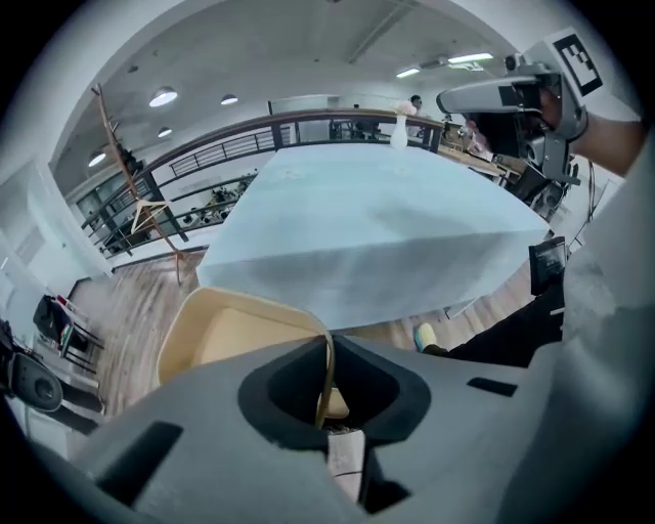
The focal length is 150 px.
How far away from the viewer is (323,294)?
0.855ft

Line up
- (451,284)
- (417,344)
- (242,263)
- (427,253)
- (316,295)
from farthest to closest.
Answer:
1. (417,344)
2. (451,284)
3. (316,295)
4. (427,253)
5. (242,263)

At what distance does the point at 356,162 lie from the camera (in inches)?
19.15

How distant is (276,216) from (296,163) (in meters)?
0.388

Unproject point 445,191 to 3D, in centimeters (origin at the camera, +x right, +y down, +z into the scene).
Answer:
(29.8, -17.5, 31.6)

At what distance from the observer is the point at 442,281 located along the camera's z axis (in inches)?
11.91

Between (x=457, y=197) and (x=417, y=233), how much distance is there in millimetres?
247

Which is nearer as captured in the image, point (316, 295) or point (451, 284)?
point (316, 295)

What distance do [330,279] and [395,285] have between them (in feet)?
0.433

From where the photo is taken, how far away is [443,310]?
83.7cm

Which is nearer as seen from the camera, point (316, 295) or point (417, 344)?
point (316, 295)

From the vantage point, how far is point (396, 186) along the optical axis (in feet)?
1.060

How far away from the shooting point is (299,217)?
0.789ft

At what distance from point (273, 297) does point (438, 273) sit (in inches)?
12.31

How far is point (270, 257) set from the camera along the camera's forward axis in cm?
18.3

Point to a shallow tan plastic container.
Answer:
(236, 333)

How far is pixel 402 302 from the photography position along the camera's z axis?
1.132 ft

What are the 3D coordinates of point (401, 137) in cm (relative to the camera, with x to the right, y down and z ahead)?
(43.0, -71.8, 70.5)
